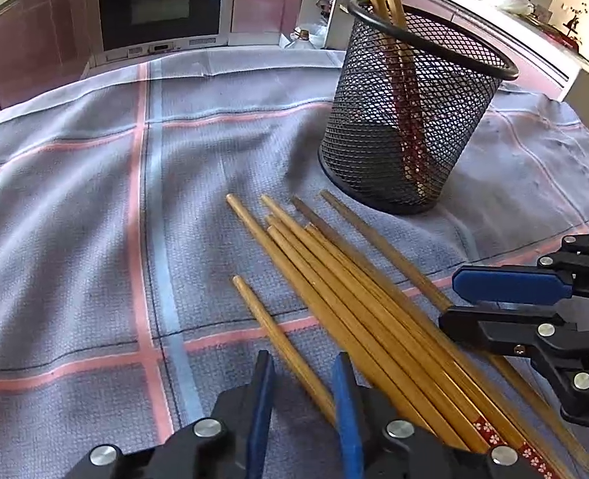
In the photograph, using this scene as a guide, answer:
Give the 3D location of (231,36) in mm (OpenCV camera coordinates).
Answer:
(-422, -1364, 2009)

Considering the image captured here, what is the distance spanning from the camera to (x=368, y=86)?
148 mm

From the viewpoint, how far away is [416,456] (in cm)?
6.3

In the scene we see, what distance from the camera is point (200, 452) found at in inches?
2.60

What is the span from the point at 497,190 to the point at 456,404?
17.0 cm

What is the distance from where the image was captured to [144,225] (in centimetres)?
15.4

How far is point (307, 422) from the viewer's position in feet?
0.367

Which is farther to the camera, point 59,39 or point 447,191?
point 59,39

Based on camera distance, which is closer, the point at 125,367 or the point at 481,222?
the point at 125,367

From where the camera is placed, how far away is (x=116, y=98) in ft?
0.706

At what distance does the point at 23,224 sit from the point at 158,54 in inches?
89.29

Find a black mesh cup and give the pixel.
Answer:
(411, 109)

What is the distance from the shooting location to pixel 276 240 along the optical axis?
6.31 inches

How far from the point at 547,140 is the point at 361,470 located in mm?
408

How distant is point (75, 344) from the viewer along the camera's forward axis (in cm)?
11.2

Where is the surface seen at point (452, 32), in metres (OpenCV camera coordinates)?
(0.093, -0.128, 0.167)

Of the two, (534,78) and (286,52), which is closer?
(286,52)

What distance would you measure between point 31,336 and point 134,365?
0.051m
